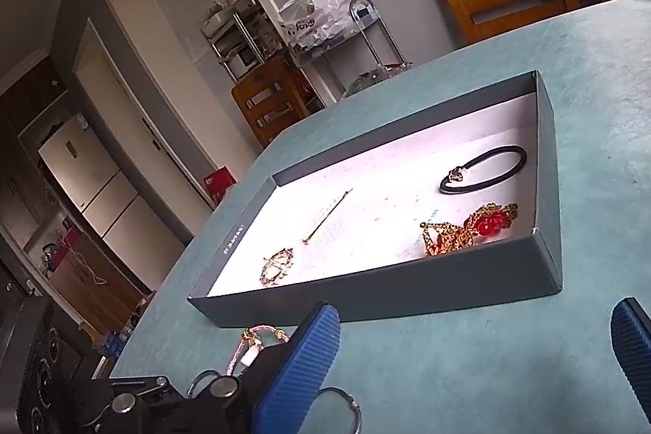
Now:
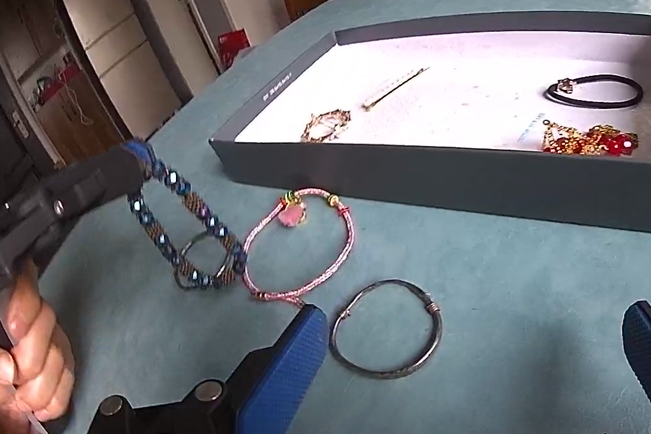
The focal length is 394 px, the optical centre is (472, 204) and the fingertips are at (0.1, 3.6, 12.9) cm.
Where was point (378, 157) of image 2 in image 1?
[307, 291]
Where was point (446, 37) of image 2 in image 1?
[360, 157]
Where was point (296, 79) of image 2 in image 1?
[249, 228]
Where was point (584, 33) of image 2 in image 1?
[469, 114]
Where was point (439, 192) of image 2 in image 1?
[356, 308]
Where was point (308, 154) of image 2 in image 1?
[260, 298]
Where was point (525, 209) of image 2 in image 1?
[415, 310]
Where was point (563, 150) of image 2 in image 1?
[440, 249]
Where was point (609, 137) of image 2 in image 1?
[485, 219]
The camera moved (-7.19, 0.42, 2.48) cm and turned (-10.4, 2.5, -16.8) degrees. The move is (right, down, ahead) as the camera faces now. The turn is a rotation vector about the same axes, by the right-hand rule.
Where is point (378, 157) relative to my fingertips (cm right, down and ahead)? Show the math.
In image 1: (307, 291)
Lens distortion: too large to triangulate
Depth ≈ 18.0 cm
Right of the camera = (x − centre x) × depth ÷ focal length = (378 − 472) × 18.0 ÷ 394 = -4.3 cm
Down from the camera = (y − centre y) × depth ÷ focal length = (157 − 204) × 18.0 ÷ 394 = -2.1 cm
Offset = (right, down, depth) − fingertips = (-4.3, -2.1, 18.0) − (0.1, 3.6, 12.9) = (-4.4, -5.7, 5.1) cm
Between the fingers? no
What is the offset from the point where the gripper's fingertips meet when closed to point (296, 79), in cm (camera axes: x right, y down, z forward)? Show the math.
In image 1: (249, 228)
Lens distortion: too large to triangulate
Depth ≈ 30.0 cm
Right of the camera ≈ -15.0 cm
Down from the camera ≈ -10.6 cm
Offset = (right, down, depth) − fingertips = (-15.0, -10.6, 30.0) − (0.1, 3.6, 12.9) = (-15.1, -14.2, 17.1) cm
Between the fingers? no
